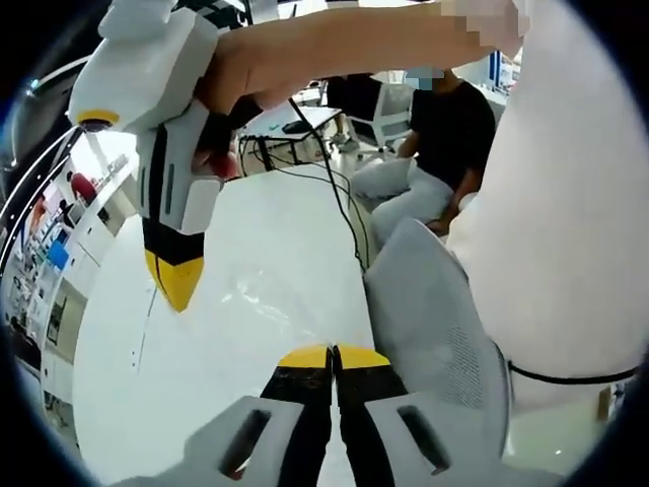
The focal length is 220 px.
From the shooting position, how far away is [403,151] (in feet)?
3.323

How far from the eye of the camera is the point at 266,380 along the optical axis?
307 mm

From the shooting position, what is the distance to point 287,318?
38.6cm

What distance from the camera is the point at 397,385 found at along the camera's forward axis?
6.3cm

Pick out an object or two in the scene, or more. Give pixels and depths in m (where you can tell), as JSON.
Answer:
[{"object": "grey mesh chair", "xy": [436, 345]}, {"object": "black shirt", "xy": [446, 122], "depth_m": 0.638}, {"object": "bag", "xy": [264, 294], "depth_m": 0.425}]

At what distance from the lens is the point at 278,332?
14.50 inches

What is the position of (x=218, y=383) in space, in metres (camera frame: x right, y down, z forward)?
(-0.211, 0.263, 0.303)

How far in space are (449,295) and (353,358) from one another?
20.2 centimetres

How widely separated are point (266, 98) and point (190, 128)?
0.227 feet

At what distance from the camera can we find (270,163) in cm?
88.7

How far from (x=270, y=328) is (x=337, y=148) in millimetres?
2516

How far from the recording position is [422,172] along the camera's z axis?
2.800ft

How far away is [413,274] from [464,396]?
0.193m

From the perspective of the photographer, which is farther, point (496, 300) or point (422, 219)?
point (422, 219)

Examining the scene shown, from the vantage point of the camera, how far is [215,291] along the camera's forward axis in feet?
1.450

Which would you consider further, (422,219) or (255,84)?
(422,219)

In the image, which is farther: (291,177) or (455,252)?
(291,177)

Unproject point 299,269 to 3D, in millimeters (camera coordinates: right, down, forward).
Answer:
(-65, 55, 455)
